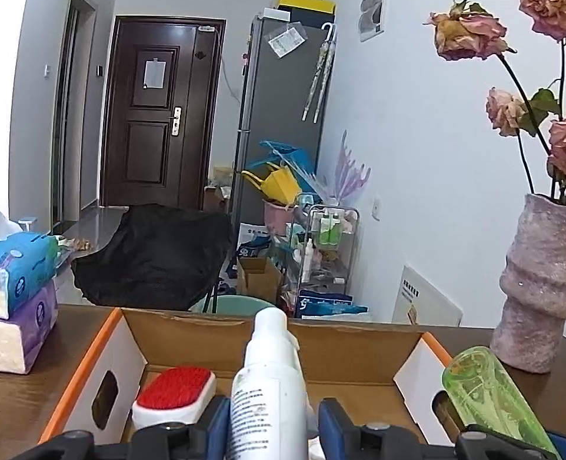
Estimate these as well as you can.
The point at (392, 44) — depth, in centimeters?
189.4 centimeters.

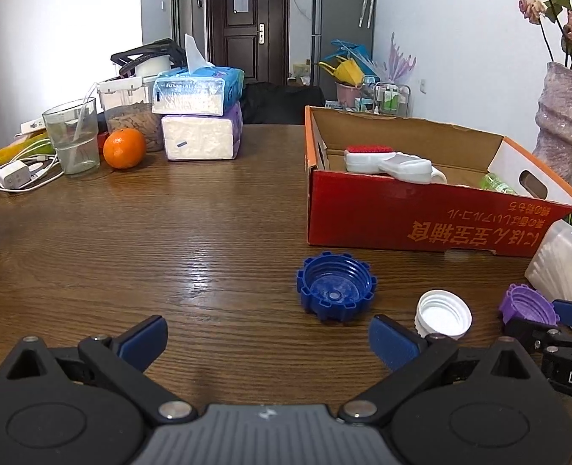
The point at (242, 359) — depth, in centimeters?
18.0 centimeters.

